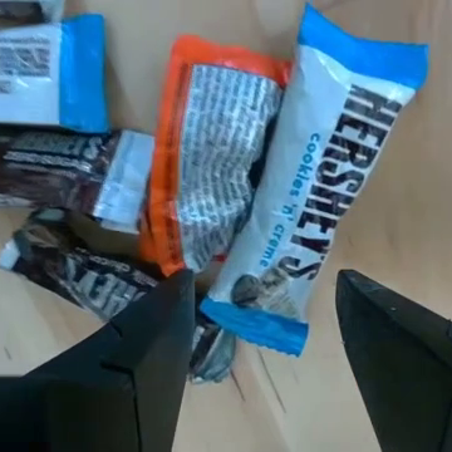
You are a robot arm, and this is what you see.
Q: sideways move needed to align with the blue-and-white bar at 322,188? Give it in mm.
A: That's 11mm right.
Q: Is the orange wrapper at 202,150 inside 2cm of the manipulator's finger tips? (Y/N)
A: N
